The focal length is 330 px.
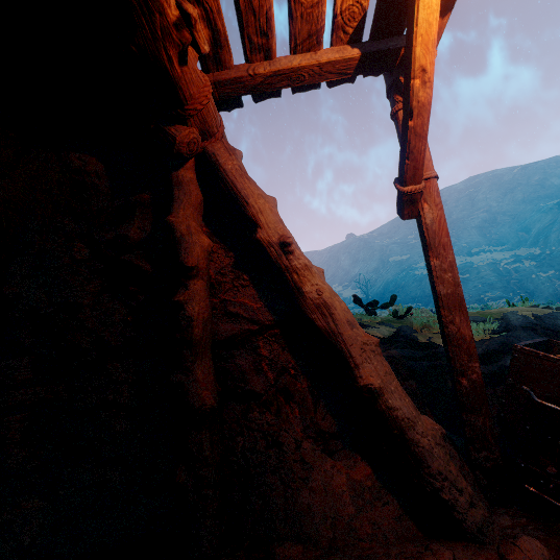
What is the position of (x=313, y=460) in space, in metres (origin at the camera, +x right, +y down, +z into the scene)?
(0.28, 1.57, 2.99)

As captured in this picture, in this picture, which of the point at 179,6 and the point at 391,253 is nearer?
the point at 179,6

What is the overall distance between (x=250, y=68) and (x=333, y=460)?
3823 mm

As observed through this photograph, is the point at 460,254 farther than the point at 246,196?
Yes

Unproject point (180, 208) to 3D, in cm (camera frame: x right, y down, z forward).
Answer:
(-105, -76, 346)

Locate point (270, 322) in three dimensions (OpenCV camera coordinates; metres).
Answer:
(-0.10, 0.43, 3.40)

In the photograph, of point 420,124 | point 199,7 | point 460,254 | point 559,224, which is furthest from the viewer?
point 460,254

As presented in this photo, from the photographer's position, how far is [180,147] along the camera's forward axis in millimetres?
3211

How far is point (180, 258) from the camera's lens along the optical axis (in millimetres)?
3298

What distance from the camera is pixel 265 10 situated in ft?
9.32

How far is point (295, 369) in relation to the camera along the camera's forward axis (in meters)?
3.31

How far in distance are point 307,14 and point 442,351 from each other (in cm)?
459

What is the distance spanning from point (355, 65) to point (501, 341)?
181 inches

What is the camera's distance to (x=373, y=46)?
328 cm

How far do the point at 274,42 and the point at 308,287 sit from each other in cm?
240

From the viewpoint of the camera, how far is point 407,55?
9.41 ft

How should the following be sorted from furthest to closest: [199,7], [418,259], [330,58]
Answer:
[418,259]
[330,58]
[199,7]

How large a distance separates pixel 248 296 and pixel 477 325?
4.32m

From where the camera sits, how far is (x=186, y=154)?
3313mm

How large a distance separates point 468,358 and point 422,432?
0.94m

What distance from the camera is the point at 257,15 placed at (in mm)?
2864

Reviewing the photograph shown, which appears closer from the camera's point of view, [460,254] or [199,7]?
[199,7]

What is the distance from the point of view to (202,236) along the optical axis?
346 cm
